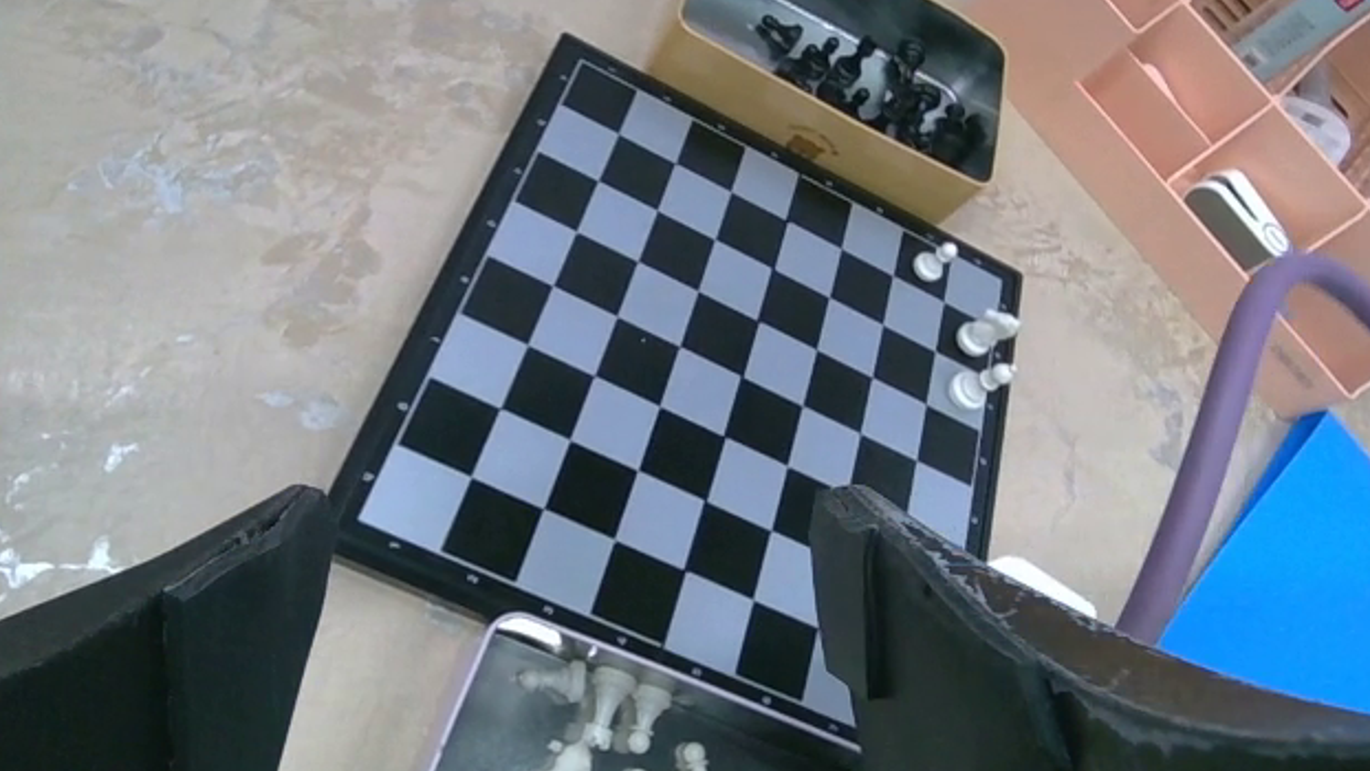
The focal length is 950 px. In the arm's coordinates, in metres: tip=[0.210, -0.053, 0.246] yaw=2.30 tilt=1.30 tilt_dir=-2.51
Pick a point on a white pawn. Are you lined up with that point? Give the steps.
White pawn: pixel (972, 386)
Going straight down, the gripper lands at: (395, 677)
Gap right in the image ≈ 0.265 m
Gap up in the image ≈ 0.147 m
Image right, in the arm's axes = (cos(yaw), sin(yaw)) = (cos(2.30), sin(2.30)) = (-0.666, 0.746)
Image up, in the arm's axes = (-sin(yaw), cos(yaw)) = (-0.746, -0.666)
Move = gap right × image right + gap up × image up = 0.265 × (-0.666, 0.746) + 0.147 × (-0.746, -0.666) = (-0.286, 0.100) m
New position = tip + move = (0.210, -0.053) + (-0.286, 0.100) = (-0.076, 0.047) m
Distance to move = √((-0.286)² + 0.100²) = 0.303 m
Lined up (within 0.02 m)? 0.303 ≥ 0.02, so no
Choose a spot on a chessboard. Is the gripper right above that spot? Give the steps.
Chessboard: pixel (679, 357)
Going straight down, the gripper lands at: (395, 677)
Gap right in the image ≈ 0.108 m
Gap up in the image ≈ 0.139 m
Image right, in the arm's axes = (cos(yaw), sin(yaw)) = (cos(2.30), sin(2.30)) = (-0.666, 0.746)
Image up, in the arm's axes = (-sin(yaw), cos(yaw)) = (-0.746, -0.666)
Move = gap right × image right + gap up × image up = 0.108 × (-0.666, 0.746) + 0.139 × (-0.746, -0.666) = (-0.176, -0.012) m
New position = tip + move = (0.210, -0.053) + (-0.176, -0.012) = (0.034, -0.065) m
Distance to move = √((-0.176)² + (-0.012)²) = 0.176 m
Lined up (within 0.02 m)? 0.176 ≥ 0.02, so no
